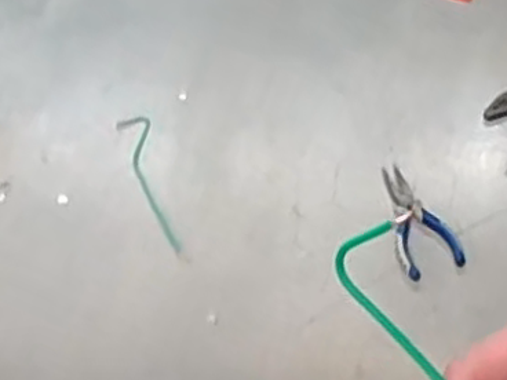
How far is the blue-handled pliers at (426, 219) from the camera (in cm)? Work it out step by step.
Edges: (384, 166), (420, 279)
True size parallel to the image plane ≈ 13.6 cm
Size in pixels = √((420 − 384)² + (279 − 166)²) = 119 px
Focal length ≈ 860 px
Depth = focal length × true size / size in pixels = 860 × 13.6 / 119 = 98.3 cm
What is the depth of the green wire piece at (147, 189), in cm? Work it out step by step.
Edges: (131, 118), (183, 256)
True size parallel to the image plane ≈ 17.8 cm
Size in pixels = √((183 − 131)² + (256 − 118)²) = 147 px
Depth = focal length × true size / size in pixels = 860 × 17.8 / 147 = 104.1 cm
